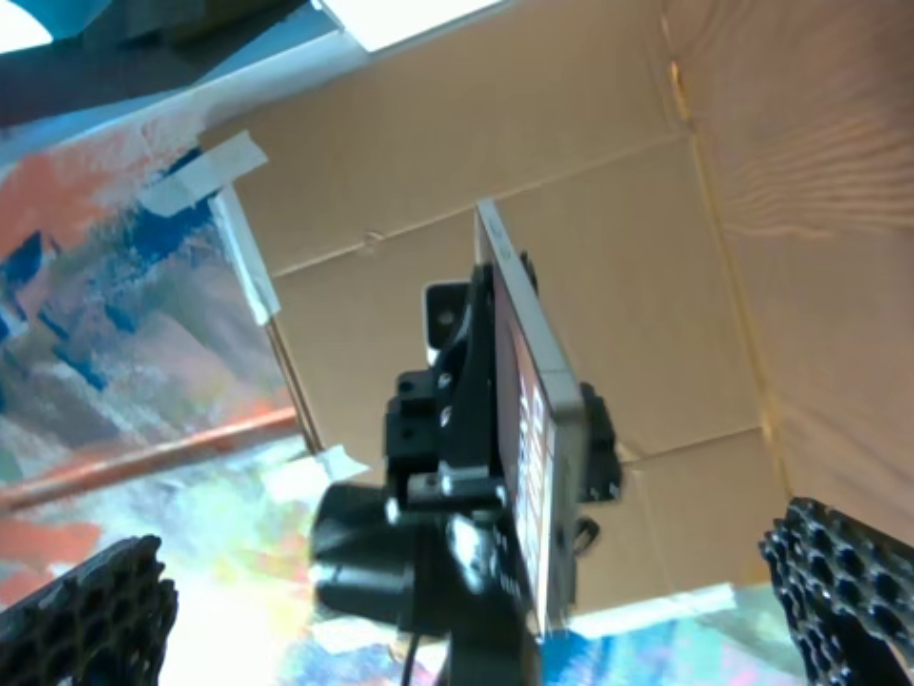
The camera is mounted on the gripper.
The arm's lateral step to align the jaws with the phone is 2.5 cm right.
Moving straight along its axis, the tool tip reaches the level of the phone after 4.6 cm.
